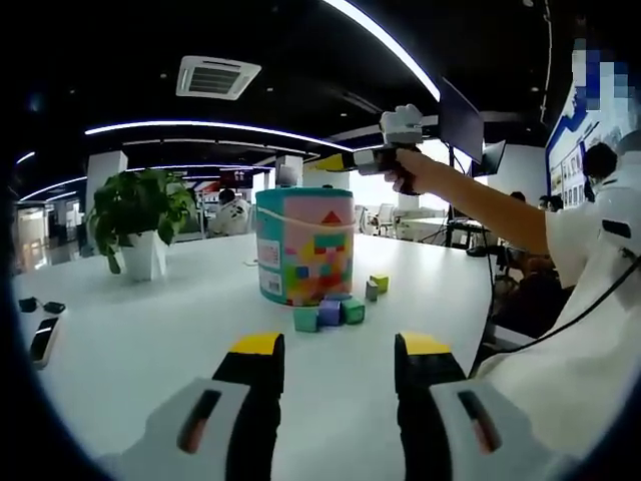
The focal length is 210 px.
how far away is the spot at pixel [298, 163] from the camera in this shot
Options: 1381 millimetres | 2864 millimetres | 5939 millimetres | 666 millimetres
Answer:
5939 millimetres
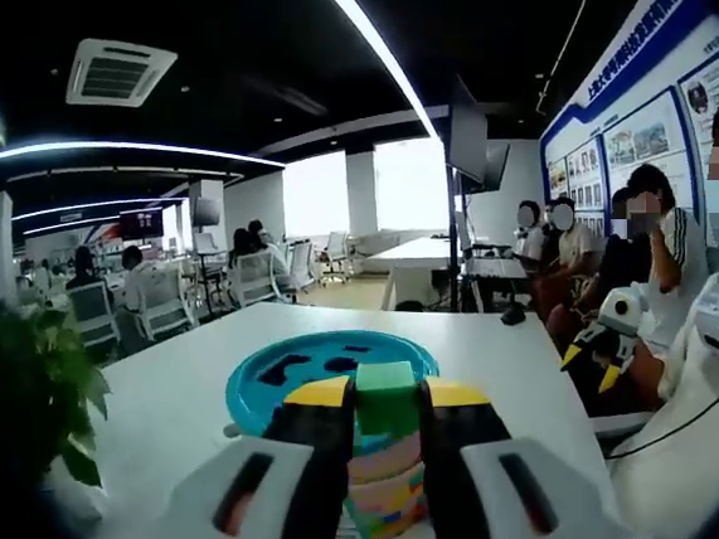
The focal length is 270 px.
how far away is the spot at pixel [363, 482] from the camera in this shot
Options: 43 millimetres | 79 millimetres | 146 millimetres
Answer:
146 millimetres
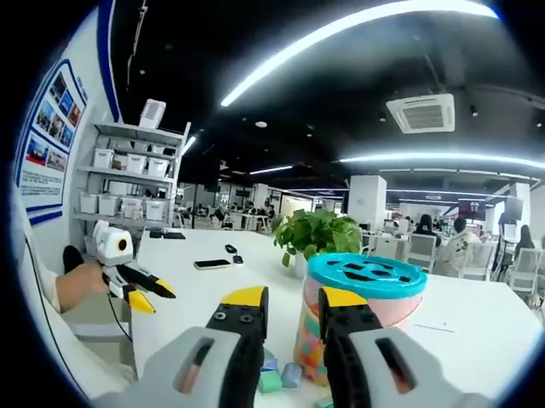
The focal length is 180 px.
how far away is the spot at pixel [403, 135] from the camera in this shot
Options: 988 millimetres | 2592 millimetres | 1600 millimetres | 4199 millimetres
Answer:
2592 millimetres
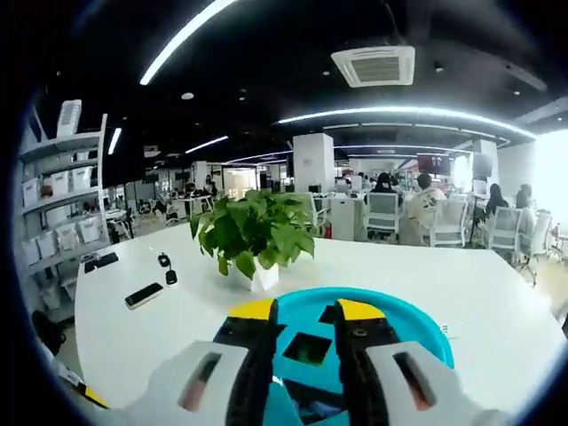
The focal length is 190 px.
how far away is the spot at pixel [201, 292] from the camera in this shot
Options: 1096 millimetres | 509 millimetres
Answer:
509 millimetres
